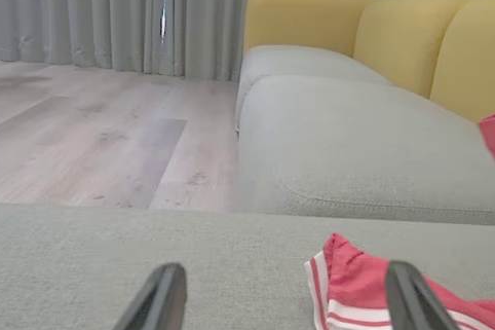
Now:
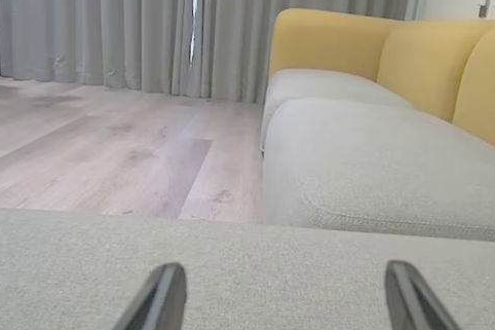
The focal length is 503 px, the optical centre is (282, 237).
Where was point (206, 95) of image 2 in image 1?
[180, 73]
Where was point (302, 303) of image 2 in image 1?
[273, 303]
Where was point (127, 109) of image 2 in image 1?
[98, 89]
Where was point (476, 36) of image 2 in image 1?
[453, 9]
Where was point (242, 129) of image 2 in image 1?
[217, 107]
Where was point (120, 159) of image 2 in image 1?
[91, 142]
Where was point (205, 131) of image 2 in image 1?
[179, 110]
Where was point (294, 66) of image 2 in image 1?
[268, 42]
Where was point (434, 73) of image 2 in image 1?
[412, 48]
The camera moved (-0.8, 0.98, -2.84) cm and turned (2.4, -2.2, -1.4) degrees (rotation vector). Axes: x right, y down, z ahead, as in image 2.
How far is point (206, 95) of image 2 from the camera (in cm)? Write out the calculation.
In image 1: (180, 73)
Lens distortion: small
With the camera's turn undone = (180, 73) rotated by (-2.4, 2.2, 1.4) degrees = (205, 95)
Shift in x = 205 - 206 = -1 px, too small to triangulate
Depth by eye ≈ 368.5 cm
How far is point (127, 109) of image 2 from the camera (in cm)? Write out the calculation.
In image 1: (98, 89)
Lens distortion: small
With the camera's turn undone = (98, 89) rotated by (-2.4, 2.2, 1.4) degrees = (125, 109)
Shift in x = 125 - 127 = -2 px, too small to triangulate
Depth by eye ≈ 290.1 cm
